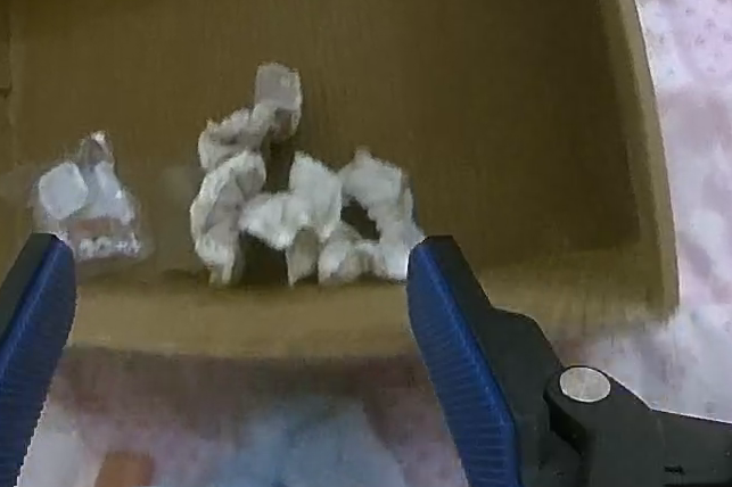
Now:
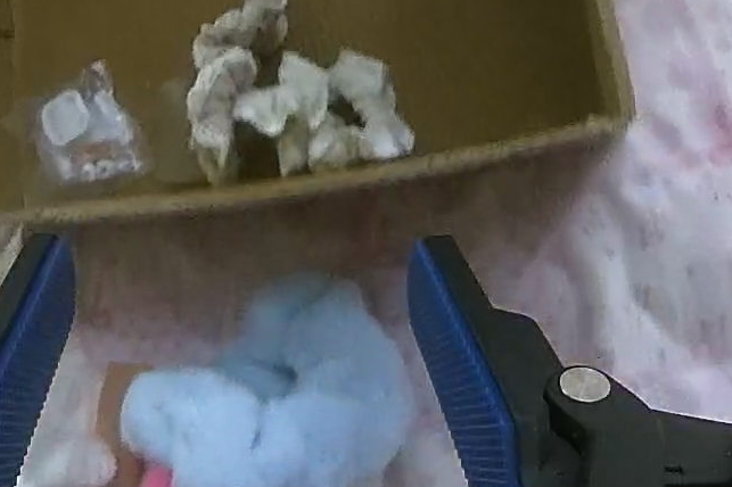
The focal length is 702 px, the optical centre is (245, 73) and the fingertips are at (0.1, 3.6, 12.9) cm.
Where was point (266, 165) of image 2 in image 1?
[273, 274]
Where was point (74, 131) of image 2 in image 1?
[72, 206]
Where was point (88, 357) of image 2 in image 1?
[84, 441]
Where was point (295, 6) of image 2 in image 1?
[309, 97]
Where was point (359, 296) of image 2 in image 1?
[363, 417]
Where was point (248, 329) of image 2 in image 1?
[248, 441]
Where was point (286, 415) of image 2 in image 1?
out of view
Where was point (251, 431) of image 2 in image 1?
out of view
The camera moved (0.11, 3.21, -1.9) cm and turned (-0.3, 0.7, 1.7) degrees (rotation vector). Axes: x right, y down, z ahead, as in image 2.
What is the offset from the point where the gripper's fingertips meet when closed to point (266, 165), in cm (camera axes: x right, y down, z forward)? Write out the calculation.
Match in image 1: (273, 274)
Lens distortion: small
Corrected for the turn = (273, 274) rotated by (0.3, -0.7, -1.7) degrees = (270, 269)
Disparity in y = 269 - 165 = 104 px
Pixels from centre = 269 - 73 = 196 px
Depth = (focal length · move down - pixels from centre · move ahead) / disparity = (702 · 3.21 - 196 · (-1.9)) / 104 = (2253.42 - (-372.4)) / 104 = 2625.82 / 104 = 25.2 cm
Right of the camera = (x - centre x) · depth / focal length = (266 - 245) · 25.2 / 702 = 0.8 cm
Down from the camera = (y - centre y) · depth / focal length = (165 - 73) · 25.2 / 702 = 3.3 cm
Offset = (right, down, depth) - fingertips = (0.8, 3.3, 25.2) - (0.1, 3.6, 12.9) = (0.7, -0.3, 12.3) cm
Between the fingers? no
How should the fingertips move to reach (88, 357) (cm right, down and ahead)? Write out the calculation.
Match in image 1: (84, 441)
Lens distortion: too large to triangulate
Depth by eye ≈ 27.5 cm
Right of the camera ≈ -6.7 cm
Down from the camera ≈ 12.1 cm
Offset = (right, down, depth) - fingertips = (-6.7, 12.1, 27.5) - (0.1, 3.6, 12.9) = (-6.8, 8.5, 14.6) cm
Between the fingers? no
